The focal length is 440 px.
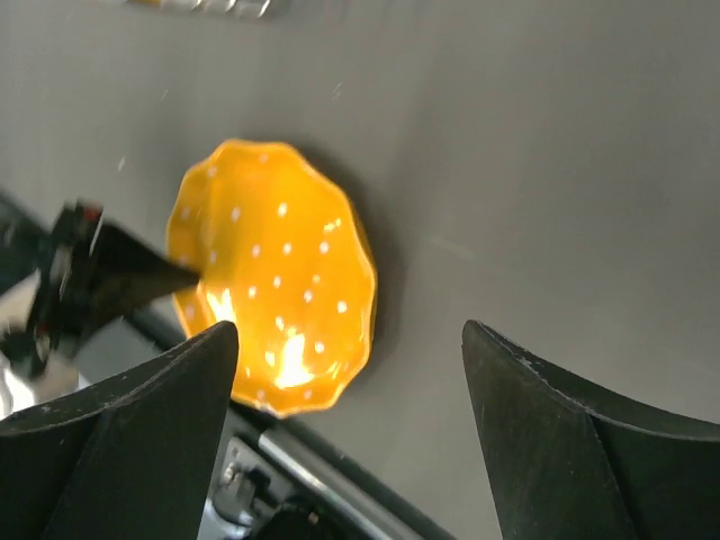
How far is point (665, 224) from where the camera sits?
0.648 ft

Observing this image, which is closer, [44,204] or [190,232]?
[190,232]

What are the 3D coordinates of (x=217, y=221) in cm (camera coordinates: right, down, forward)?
(-10.8, -4.0, 33.5)

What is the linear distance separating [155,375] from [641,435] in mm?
92

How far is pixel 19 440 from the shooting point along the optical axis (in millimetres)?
55

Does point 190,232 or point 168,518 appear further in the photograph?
point 190,232

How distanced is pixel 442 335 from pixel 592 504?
7.77 inches

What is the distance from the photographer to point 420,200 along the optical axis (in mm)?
257

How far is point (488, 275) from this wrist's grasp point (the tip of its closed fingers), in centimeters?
12.3

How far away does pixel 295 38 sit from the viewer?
11.01 inches

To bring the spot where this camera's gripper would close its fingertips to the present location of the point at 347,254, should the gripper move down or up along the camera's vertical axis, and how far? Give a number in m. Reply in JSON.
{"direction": "up", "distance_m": 0.032}

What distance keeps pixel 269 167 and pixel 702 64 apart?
235 mm

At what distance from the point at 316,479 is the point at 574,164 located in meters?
0.29

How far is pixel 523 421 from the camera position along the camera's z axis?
98mm

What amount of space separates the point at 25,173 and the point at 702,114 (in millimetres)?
623

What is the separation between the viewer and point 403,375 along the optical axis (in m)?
0.29

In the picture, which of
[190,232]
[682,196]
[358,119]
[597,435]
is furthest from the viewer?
[190,232]

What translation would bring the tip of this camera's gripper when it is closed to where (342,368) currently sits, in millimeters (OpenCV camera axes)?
(-8, 43, 147)

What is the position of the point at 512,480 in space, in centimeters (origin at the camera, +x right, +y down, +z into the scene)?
(3.6, 5.0, 10.5)

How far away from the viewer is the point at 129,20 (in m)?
0.36

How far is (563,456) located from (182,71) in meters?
0.36

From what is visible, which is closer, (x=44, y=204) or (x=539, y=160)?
(x=539, y=160)

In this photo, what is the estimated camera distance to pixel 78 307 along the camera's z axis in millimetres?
257

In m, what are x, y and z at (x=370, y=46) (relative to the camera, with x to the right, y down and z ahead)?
(0.006, -0.132, 0.254)

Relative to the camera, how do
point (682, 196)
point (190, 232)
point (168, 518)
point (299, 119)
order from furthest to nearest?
1. point (190, 232)
2. point (299, 119)
3. point (682, 196)
4. point (168, 518)

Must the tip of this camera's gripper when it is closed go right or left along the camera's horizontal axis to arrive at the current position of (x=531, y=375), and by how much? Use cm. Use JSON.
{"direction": "right", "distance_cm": 4.3}

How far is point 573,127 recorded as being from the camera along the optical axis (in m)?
0.21
